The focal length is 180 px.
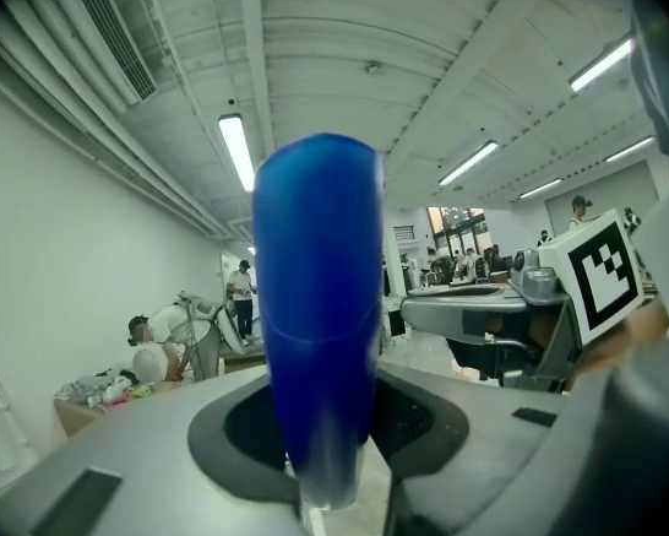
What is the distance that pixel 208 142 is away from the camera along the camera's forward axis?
1.602 metres

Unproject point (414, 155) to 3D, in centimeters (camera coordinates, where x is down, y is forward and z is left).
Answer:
(-178.6, 258.1, -127.9)

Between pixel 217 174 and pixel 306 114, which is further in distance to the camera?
pixel 217 174

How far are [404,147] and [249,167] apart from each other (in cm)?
198.4

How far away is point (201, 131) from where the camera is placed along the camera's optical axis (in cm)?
142.1

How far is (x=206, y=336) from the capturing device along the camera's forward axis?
1.208m

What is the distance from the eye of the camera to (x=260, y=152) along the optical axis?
2022 mm

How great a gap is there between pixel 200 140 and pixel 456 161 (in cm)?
387.4

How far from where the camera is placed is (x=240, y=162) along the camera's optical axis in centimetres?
165.8

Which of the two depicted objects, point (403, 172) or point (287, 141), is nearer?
point (287, 141)

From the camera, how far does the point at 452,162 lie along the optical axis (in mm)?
2794

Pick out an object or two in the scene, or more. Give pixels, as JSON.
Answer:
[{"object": "blue plastic bottle", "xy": [317, 303]}]

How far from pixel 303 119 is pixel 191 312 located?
2.148m

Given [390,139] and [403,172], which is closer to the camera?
[390,139]

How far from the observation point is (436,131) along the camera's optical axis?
2.054m

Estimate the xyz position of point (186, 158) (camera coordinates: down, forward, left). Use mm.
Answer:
(-1343, 1691, 1770)

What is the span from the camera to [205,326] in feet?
3.987

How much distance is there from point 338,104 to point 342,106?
0.042m
